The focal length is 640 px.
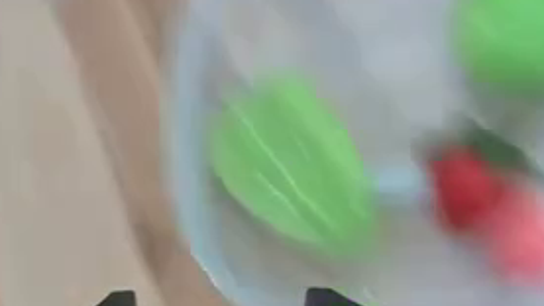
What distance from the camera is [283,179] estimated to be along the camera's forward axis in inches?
9.33

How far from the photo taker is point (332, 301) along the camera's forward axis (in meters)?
0.100

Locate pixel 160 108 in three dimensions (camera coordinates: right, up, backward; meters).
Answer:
(-0.057, 0.022, -0.320)

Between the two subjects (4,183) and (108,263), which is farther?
(4,183)

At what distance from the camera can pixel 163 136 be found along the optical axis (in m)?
0.313

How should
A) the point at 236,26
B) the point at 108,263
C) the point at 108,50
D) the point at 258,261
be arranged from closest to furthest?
1. the point at 258,261
2. the point at 108,263
3. the point at 236,26
4. the point at 108,50

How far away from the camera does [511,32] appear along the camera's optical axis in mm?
228

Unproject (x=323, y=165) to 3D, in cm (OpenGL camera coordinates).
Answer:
(1.7, -0.5, -23.4)

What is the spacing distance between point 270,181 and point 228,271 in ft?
0.122

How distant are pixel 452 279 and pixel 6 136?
0.817ft

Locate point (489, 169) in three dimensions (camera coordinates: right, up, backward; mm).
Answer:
(70, -6, -224)

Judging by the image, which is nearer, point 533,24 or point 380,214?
point 533,24

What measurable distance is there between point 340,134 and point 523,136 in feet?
0.228

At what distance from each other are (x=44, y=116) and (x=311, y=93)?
171 millimetres

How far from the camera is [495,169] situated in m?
0.225

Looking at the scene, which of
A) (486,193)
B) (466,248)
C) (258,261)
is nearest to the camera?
(486,193)

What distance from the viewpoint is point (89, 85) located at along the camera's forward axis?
341 millimetres

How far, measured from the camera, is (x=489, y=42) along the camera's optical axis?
23.3cm

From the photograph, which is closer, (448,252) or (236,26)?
(448,252)

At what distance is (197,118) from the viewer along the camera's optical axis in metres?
0.256

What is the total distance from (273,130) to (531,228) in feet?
0.302

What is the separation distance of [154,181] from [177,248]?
0.037 m

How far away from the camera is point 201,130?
10.01 inches
